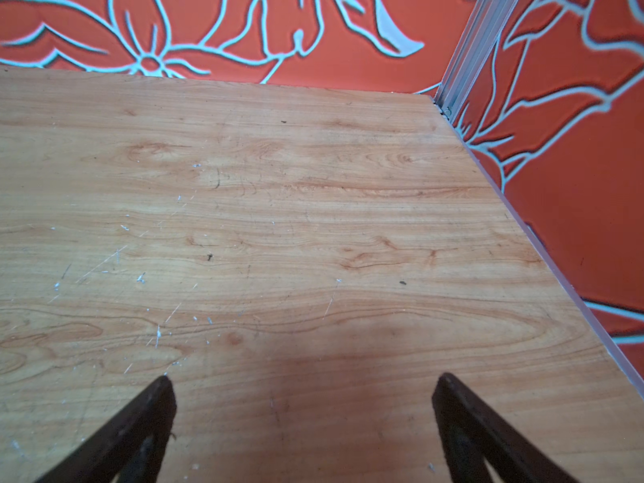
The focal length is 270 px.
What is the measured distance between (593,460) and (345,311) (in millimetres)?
156

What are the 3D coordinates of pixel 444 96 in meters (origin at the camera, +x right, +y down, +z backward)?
(0.200, -0.223, -0.452)

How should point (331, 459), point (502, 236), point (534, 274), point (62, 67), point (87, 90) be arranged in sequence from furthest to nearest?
1. point (62, 67)
2. point (87, 90)
3. point (502, 236)
4. point (534, 274)
5. point (331, 459)

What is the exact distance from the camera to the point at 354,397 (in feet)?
0.539

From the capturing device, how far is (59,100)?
0.946 ft

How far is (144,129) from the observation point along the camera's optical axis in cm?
28.0

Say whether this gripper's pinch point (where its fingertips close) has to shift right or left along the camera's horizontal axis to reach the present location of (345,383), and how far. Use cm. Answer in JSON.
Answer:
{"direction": "right", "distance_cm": 2.1}

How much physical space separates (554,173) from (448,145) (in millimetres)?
114

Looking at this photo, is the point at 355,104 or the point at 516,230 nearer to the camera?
the point at 516,230

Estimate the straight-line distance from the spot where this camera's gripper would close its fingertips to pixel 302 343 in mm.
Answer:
83

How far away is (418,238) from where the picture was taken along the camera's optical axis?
24.7 cm

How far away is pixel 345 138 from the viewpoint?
32.4cm

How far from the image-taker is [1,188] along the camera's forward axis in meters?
0.209

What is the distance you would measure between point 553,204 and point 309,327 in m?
0.316

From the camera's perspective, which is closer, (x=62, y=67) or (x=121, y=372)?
(x=121, y=372)

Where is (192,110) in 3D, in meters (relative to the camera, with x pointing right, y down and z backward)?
(-0.157, -0.147, -0.312)

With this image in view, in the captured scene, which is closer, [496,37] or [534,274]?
[534,274]

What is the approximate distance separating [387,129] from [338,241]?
0.191 metres

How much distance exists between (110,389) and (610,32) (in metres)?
0.484

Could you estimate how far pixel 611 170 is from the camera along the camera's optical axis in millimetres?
271

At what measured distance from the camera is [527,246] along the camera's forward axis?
26.1 centimetres

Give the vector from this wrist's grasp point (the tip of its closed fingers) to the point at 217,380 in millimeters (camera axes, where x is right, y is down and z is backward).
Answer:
(-54, 28, -62)

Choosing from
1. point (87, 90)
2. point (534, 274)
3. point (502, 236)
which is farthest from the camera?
point (87, 90)

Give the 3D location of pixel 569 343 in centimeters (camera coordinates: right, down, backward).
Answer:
(17.7, 6.8, -20.9)

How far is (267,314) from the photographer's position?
18.5cm

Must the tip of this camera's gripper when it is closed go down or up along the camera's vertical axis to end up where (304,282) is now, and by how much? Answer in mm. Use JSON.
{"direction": "up", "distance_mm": 19}

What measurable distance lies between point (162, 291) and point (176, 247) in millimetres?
36
